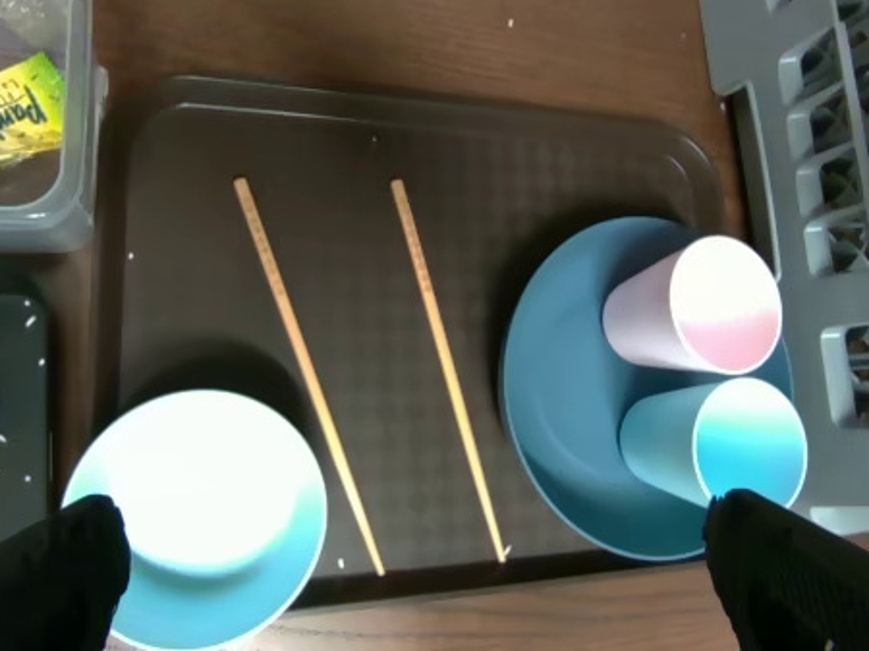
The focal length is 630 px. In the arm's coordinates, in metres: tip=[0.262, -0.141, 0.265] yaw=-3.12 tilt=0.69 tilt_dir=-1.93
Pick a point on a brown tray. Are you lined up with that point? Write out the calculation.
Brown tray: at (176, 207)
Spot straight below the gripper: (269, 447)
Offset right in the picture ~ -0.055 m
Offset up in the picture ~ 0.130 m
Picture right, in the arm's axes = (cos(yaw), sin(yaw)) = (cos(-3.12), sin(-3.12)) = (-1.000, -0.022)
Picture up, in the arm's axes = (-sin(yaw), cos(yaw)) = (0.022, -1.000)
Move = offset right * picture right + offset up * picture up = -0.055 * (-1.000, -0.022) + 0.130 * (0.022, -1.000) = (0.058, -0.129) m
Target = tip + move = (0.262, -0.141) + (0.058, -0.129) = (0.320, -0.270) m
Length of the move = sqrt(0.058**2 + (-0.129)**2) = 0.141 m
Lined up (within 0.02 m)? 0.141 >= 0.02, so no
